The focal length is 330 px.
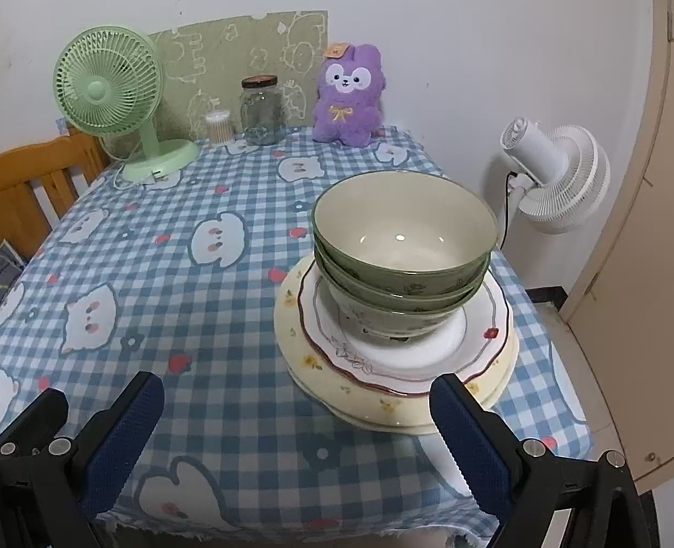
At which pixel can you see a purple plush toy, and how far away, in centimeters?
(347, 96), 57.6 centimeters

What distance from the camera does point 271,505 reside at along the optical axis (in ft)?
0.623

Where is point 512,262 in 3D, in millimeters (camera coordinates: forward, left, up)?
(1123, -653, 45)

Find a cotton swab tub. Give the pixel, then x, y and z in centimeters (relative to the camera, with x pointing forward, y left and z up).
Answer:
[218,126], at (60.6, 23.3, 30.5)

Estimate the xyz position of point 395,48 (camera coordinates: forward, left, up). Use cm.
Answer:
(60.5, -14.4, 49.2)

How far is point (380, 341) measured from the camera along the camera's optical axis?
0.882 ft

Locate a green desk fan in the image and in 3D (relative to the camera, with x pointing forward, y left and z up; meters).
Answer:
[114, 99], at (0.399, 0.349, 0.290)

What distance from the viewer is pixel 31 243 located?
2.395ft

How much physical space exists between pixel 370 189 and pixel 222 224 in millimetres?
251

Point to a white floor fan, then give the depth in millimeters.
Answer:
(554, 176), 624 millimeters

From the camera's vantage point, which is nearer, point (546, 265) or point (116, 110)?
point (116, 110)

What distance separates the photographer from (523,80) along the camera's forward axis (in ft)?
2.172

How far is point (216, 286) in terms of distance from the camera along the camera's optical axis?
1.134 feet

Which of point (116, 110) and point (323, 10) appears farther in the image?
point (323, 10)

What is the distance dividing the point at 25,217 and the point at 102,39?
27.67 inches

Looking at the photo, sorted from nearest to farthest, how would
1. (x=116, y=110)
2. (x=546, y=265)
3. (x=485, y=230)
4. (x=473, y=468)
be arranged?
(x=473, y=468) → (x=485, y=230) → (x=116, y=110) → (x=546, y=265)

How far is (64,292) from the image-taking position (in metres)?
0.330

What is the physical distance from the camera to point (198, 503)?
0.607 ft

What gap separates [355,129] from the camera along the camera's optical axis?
605mm

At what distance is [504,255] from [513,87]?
598mm

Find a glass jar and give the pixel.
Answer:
[263, 109]

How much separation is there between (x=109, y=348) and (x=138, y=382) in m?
0.254
